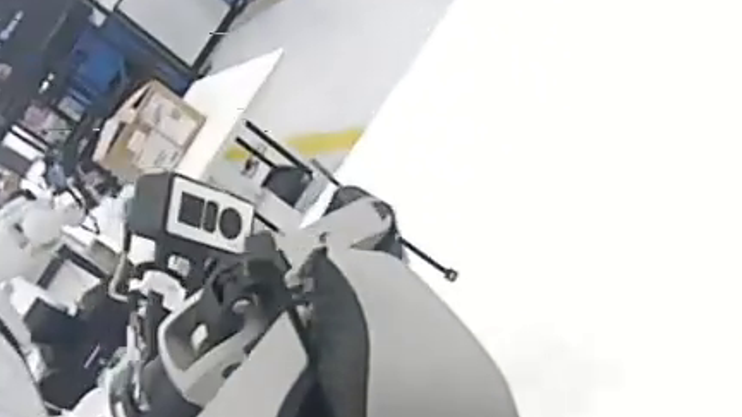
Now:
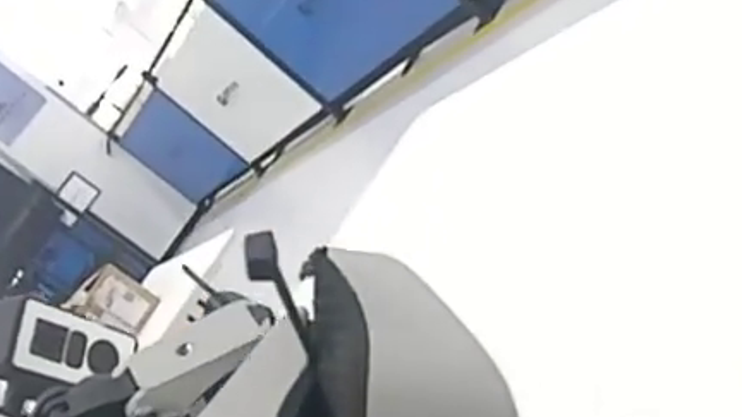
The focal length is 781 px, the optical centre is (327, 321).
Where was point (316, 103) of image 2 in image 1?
out of view
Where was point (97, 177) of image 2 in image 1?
out of view
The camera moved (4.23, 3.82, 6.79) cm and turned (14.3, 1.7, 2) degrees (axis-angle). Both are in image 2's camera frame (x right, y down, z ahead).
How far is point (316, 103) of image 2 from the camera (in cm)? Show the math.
Same point in image 1: out of view, so can't triangulate
Depth by eye ≈ 423.5 cm
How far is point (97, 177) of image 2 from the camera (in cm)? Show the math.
Same point in image 1: out of view, so can't triangulate
Depth by eye ≈ 554.8 cm
